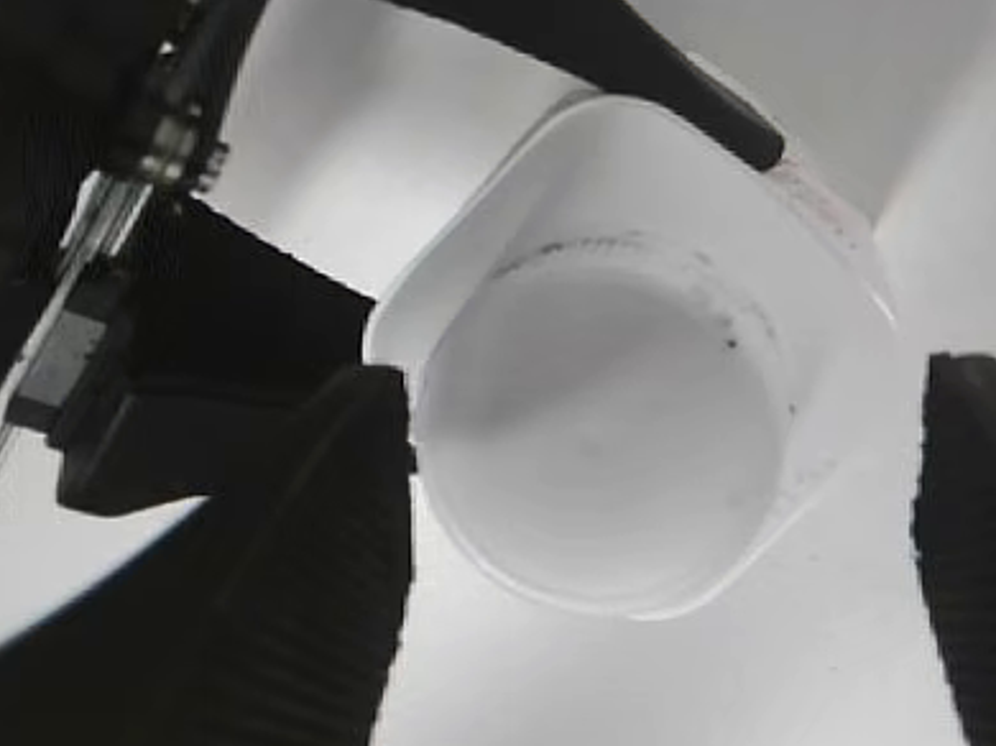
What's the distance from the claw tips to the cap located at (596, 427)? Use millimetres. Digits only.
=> 12
